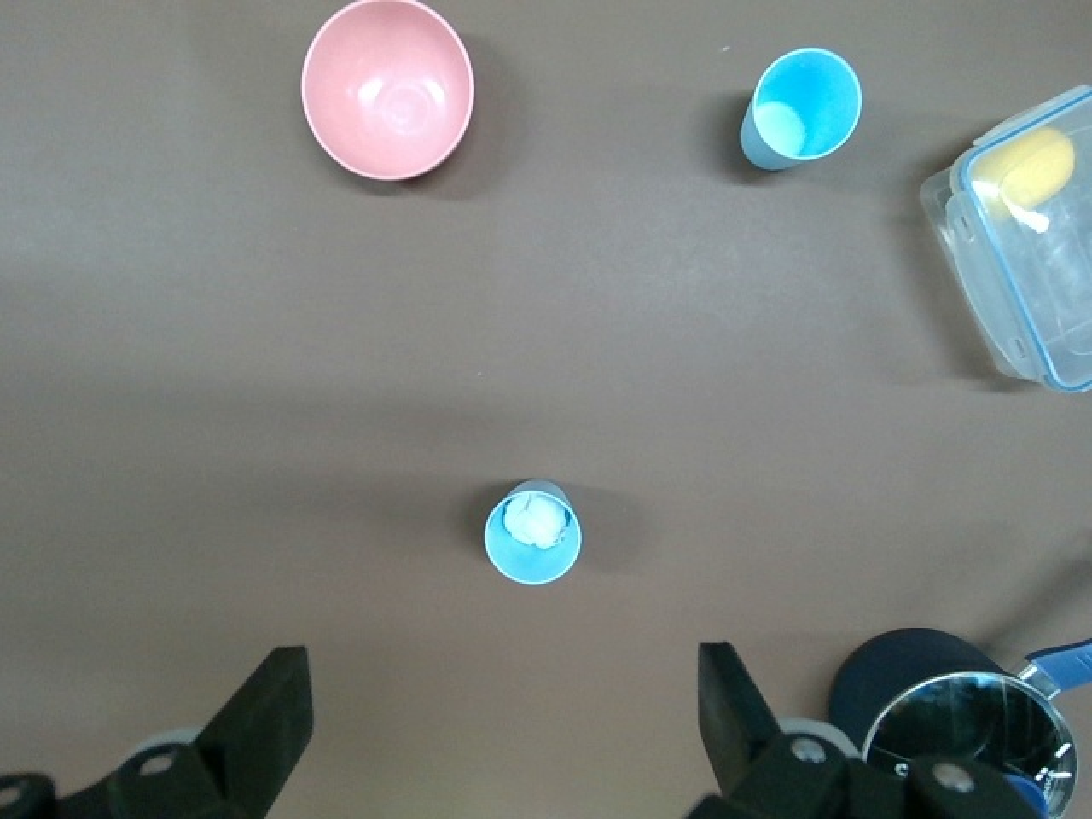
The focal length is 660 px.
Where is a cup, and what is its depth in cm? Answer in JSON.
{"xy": [802, 118], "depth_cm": 53.6}
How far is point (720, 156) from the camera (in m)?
0.547
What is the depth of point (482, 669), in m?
0.624
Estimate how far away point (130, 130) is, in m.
0.564
